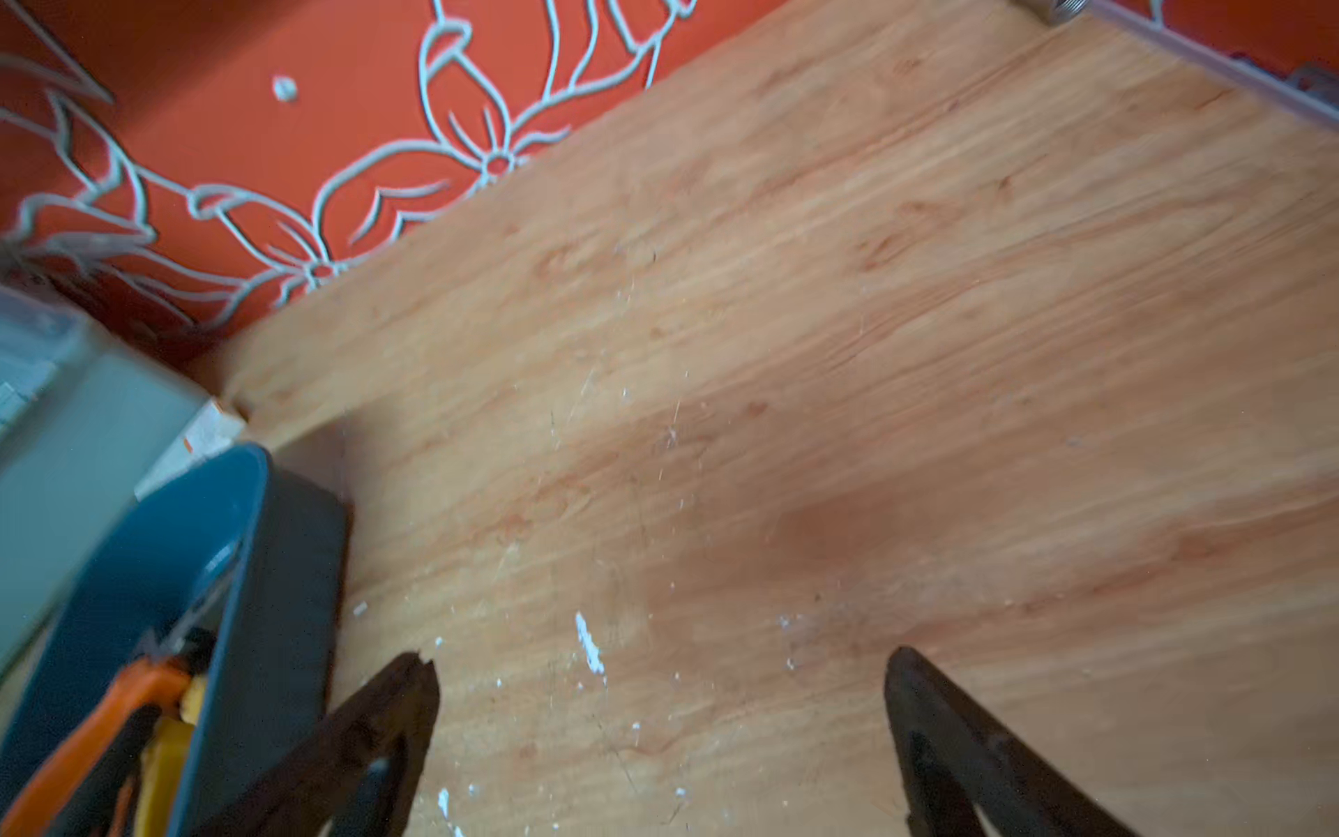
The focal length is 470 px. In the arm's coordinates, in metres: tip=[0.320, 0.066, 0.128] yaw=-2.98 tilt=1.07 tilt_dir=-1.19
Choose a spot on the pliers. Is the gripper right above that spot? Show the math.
Pliers: pixel (137, 696)
Going straight down, the gripper lands at: (768, 704)
Offset right in the picture ≈ -0.328 m
Offset up in the picture ≈ 0.002 m
Picture right, in the arm's axes = (cos(yaw), sin(yaw)) = (cos(-2.98), sin(-2.98)) = (-0.987, -0.161)
Picture up, in the arm's axes = (-sin(yaw), cos(yaw)) = (0.161, -0.987)
Move = offset right × picture right + offset up × picture up = -0.328 × (-0.987, -0.161) + 0.002 × (0.161, -0.987) = (0.324, 0.051) m
Target = tip + move = (0.320, 0.066) + (0.324, 0.051) = (0.644, 0.117) m
Distance to move = √(0.324² + 0.051²) = 0.328 m
Lined up (within 0.02 m)? 0.328 ≥ 0.02, so no
